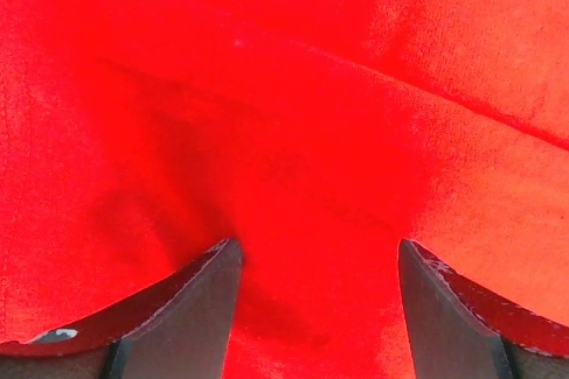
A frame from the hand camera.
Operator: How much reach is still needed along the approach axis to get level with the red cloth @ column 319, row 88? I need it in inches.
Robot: 1.3
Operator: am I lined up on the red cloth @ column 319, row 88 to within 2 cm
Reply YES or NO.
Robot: NO
